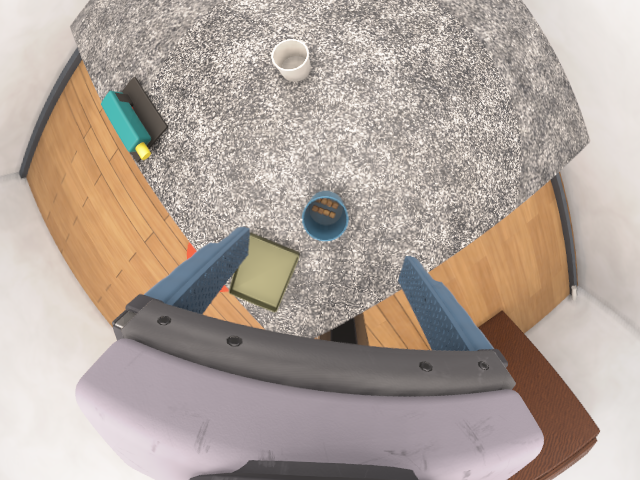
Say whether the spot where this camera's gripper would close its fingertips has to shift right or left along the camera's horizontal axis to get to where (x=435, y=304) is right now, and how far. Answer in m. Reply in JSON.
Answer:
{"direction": "right", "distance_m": 0.062}

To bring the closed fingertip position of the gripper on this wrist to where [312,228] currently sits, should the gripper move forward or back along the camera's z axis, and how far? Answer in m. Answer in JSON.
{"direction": "forward", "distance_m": 0.325}

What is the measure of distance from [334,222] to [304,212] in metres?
0.125

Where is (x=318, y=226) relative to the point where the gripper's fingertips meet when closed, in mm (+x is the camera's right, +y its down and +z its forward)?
(-9, -43, 362)

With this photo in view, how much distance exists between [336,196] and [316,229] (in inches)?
3.24

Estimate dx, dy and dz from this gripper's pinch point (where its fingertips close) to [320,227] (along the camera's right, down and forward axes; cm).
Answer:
(-0.4, -4.0, 36.1)

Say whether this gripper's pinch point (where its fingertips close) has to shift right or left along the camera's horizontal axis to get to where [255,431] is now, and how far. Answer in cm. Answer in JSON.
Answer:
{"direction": "left", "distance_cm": 1.8}

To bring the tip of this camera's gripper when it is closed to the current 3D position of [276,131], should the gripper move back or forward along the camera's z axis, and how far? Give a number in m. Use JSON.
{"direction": "forward", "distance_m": 0.329}

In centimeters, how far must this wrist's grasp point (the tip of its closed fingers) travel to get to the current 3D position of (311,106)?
43.7

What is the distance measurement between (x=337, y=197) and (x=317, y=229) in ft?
0.273

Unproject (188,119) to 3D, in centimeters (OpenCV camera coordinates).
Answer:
(-32.4, -29.7, 52.9)

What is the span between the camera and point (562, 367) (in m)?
1.118

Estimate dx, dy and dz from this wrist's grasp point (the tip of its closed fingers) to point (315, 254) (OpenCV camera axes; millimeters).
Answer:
(-16, 23, 418)

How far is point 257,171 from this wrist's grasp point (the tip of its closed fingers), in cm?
42.5

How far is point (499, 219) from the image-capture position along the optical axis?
57.6 centimetres

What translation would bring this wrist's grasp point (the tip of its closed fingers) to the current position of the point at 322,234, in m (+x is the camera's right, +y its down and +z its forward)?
(0.000, -0.024, 0.320)

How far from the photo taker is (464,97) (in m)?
0.486

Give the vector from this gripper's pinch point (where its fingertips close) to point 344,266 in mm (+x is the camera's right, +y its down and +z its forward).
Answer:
(55, 53, 425)

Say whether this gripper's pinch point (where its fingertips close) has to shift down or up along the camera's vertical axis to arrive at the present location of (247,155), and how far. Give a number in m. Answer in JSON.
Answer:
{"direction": "up", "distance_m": 0.208}

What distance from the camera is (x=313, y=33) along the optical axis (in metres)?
0.458
